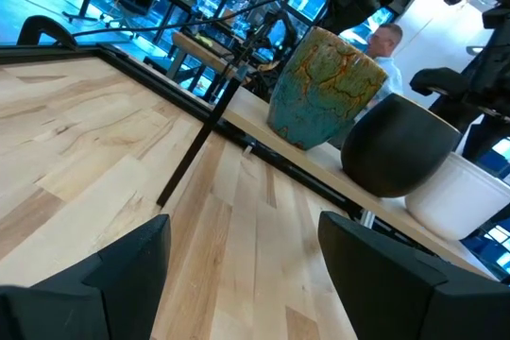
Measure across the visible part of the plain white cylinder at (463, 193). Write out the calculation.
Physical size ≈ 9.1 cm
Opposite edges: (427, 228), (485, 173)
Size in pixels = √((485 - 427)² + (228 - 173)²) = 80 px
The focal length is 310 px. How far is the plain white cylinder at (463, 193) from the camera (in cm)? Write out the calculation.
Distance from the camera = focal length × physical size / size in pixels = 310 × 9.1 / 80 = 35.3 cm
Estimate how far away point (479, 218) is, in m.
0.366
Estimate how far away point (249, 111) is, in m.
0.377
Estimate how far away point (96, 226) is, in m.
0.302
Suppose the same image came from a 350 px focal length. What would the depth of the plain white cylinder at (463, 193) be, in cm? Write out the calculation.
Distance from the camera = focal length × physical size / size in pixels = 350 × 9.1 / 80 = 39.8 cm
